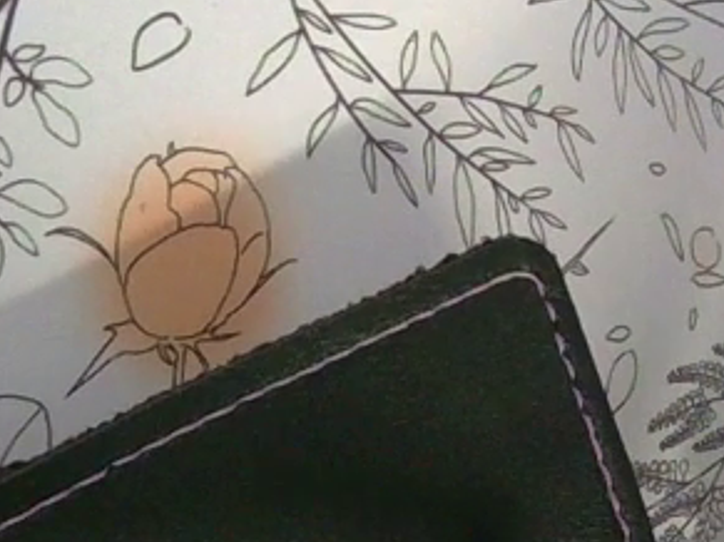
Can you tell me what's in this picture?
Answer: A dark, stitched item that looks like leather lies on a pale surface printed with line drawings of leafy branches, ferns and a flower bud with an orange tint.
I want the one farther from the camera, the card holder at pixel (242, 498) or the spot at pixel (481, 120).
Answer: The spot at pixel (481, 120)
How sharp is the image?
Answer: It is a bit soft and grainy, though the main outlines are still clear.
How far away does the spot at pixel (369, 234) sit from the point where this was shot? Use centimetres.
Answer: Approximately 11.9 centimeters
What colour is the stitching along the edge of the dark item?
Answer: Pale pinkish white
